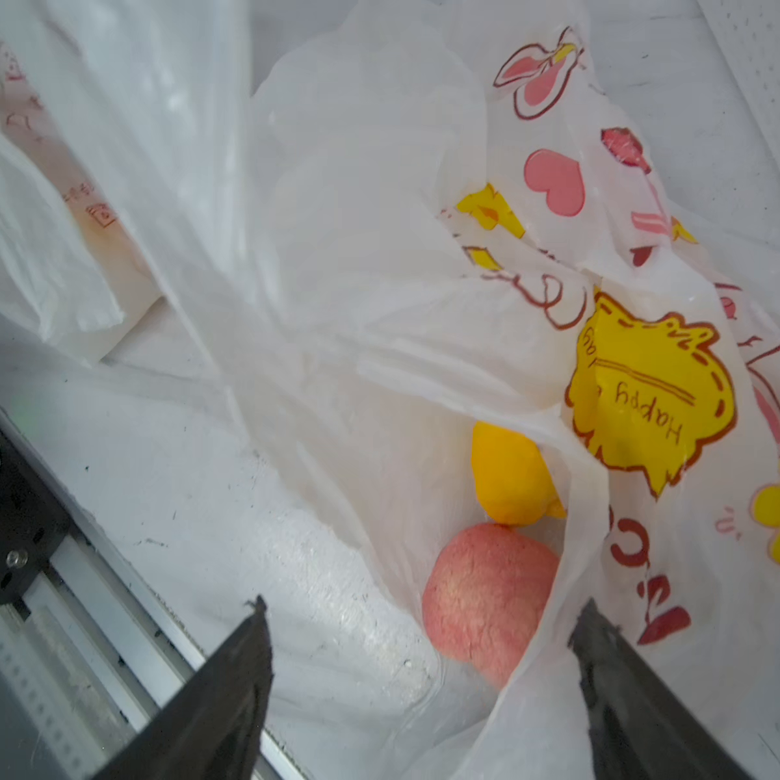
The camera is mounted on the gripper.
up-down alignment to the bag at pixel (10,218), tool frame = 6cm up.
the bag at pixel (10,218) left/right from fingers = 23cm to the left.
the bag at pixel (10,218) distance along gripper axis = 19cm.
